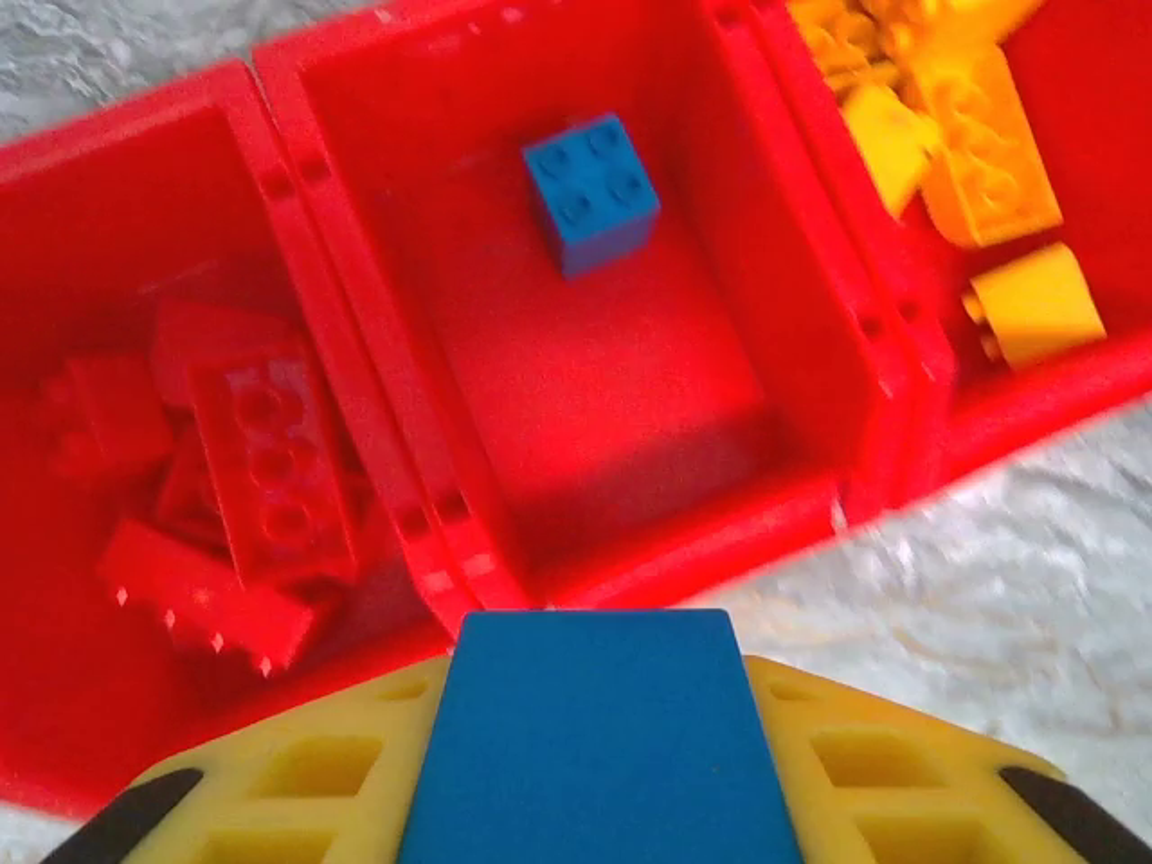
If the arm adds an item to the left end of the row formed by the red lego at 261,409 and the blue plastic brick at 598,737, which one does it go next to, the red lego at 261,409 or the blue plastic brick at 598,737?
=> the red lego
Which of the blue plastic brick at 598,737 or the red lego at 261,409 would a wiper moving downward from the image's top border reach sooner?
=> the red lego
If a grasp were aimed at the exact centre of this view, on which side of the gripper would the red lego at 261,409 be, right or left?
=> left
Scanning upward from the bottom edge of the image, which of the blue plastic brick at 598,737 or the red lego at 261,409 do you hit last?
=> the red lego
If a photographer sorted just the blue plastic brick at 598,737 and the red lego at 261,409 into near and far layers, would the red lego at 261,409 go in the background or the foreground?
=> the background
